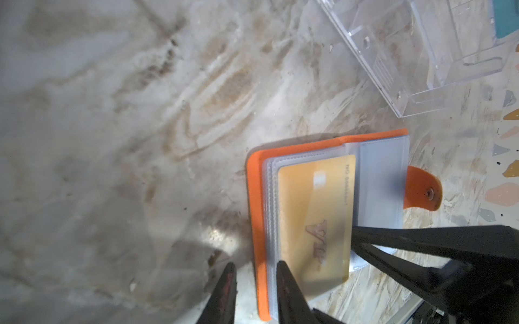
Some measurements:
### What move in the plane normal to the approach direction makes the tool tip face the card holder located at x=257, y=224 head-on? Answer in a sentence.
For a straight-on approach to the card holder located at x=257, y=224, shift the end effector 1 millimeter right and 19 millimeters up.

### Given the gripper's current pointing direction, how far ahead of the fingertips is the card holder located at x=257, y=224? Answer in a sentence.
The forward offset of the card holder located at x=257, y=224 from the gripper's fingertips along the approach axis is 14 millimeters.

